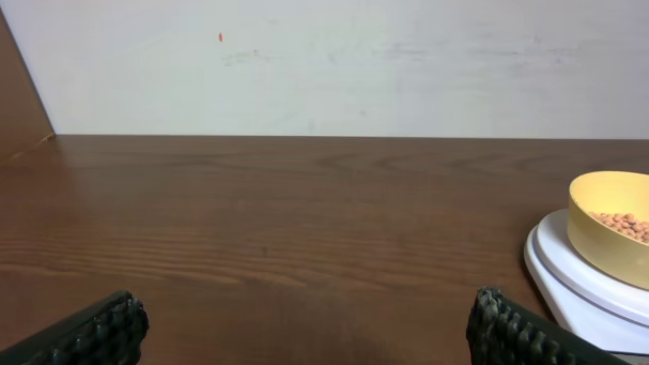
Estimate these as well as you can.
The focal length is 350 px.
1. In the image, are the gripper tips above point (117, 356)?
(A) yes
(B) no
A
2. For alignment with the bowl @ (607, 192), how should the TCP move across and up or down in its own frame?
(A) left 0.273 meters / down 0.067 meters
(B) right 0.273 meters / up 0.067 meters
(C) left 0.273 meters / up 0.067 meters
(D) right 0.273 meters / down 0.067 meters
D
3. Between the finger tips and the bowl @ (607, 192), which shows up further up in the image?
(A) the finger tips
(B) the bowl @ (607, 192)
B
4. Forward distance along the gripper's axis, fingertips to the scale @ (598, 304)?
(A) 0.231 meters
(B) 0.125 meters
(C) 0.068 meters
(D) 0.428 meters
B
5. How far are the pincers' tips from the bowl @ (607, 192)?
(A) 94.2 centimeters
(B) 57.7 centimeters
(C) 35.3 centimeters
C
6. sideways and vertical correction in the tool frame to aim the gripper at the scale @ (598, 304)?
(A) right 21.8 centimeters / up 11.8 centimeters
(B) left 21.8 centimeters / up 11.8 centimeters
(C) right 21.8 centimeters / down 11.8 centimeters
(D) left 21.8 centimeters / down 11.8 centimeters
C
